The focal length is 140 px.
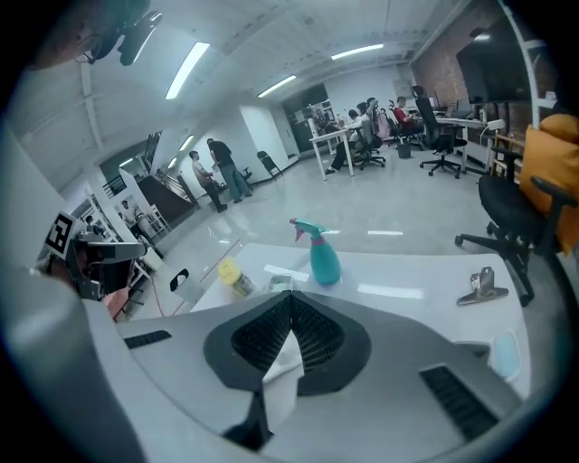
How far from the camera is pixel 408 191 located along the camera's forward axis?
1253mm

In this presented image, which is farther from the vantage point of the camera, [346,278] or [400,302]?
[346,278]

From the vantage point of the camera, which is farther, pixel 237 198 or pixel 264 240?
pixel 237 198

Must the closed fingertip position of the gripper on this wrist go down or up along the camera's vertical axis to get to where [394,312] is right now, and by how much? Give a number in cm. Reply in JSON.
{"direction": "down", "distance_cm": 13.9}

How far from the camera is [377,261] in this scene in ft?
1.149

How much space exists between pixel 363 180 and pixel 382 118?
113.5 centimetres

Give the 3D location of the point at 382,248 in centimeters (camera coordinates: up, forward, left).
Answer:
(-15.9, 86.4, -63.8)

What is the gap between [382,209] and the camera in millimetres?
1189

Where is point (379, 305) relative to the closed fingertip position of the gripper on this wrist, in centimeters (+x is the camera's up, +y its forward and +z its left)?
(-13.2, 15.4, -20.9)

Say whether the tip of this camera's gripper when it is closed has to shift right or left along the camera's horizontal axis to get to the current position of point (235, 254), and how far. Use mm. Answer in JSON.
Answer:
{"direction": "left", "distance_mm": 627}

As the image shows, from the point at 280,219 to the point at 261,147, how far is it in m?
3.028

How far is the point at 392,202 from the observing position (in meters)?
1.218

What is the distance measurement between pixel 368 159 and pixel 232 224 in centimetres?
271.6

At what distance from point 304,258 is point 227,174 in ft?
10.329

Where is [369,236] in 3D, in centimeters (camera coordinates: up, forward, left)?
(-8.4, 99.7, -61.0)

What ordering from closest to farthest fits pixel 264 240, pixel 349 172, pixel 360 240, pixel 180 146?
pixel 360 240 → pixel 264 240 → pixel 349 172 → pixel 180 146

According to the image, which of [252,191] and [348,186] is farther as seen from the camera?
[252,191]

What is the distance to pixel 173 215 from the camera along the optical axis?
4.050 meters

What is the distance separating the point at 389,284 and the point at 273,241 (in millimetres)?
1191

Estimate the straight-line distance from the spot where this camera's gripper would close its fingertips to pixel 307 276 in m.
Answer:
0.317

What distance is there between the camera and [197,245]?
2065 mm

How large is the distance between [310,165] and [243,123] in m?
2.239

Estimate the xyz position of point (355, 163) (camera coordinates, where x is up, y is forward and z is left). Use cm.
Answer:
(130.7, 256.3, -130.6)

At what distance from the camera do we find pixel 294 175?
136.59 inches

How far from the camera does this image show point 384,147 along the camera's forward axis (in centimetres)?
316.8

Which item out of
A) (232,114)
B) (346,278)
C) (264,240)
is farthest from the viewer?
(232,114)

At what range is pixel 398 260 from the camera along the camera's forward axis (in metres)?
0.323
